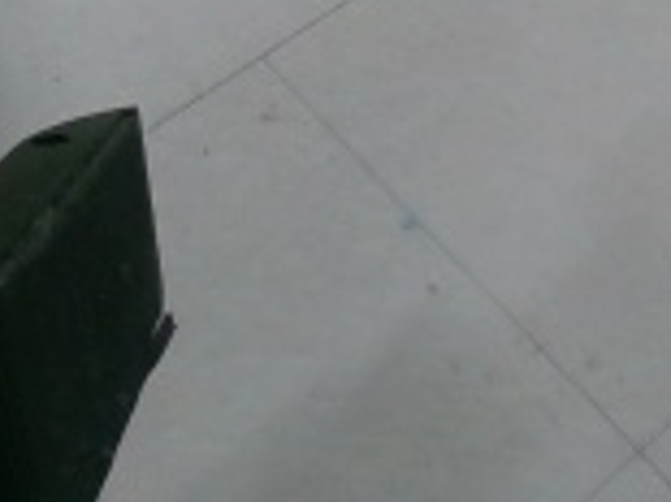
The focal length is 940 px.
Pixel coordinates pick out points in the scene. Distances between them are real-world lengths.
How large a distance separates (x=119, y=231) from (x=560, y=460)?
0.234 feet

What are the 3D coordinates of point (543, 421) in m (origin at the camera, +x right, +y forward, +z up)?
(0.031, 0.136, -0.025)

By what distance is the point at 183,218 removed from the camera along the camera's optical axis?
156 mm

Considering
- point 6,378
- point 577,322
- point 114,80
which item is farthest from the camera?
point 114,80

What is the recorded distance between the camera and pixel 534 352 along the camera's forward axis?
0.461 ft

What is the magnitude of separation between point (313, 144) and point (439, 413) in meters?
0.051

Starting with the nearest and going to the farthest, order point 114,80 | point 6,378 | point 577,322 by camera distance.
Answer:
1. point 6,378
2. point 577,322
3. point 114,80

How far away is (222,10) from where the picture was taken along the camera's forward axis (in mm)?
175

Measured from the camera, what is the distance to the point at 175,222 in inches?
6.15

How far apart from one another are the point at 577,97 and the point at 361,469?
7.4cm

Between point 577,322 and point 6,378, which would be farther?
point 577,322

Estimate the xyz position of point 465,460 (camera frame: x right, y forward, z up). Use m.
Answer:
(0.019, 0.134, -0.030)

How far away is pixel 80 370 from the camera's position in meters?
0.089

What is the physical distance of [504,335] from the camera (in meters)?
0.142

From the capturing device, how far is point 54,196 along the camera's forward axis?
8.9 cm

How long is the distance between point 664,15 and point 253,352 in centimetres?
9.5

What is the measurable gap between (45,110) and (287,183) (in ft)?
0.148

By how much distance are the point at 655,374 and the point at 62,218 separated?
9.0 cm

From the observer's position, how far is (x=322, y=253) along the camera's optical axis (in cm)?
15.1

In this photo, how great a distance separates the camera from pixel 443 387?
139 mm

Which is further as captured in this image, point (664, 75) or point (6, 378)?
point (664, 75)

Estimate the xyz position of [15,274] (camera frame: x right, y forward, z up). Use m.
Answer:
(-0.025, 0.078, -0.002)

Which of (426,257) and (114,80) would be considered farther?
(114,80)
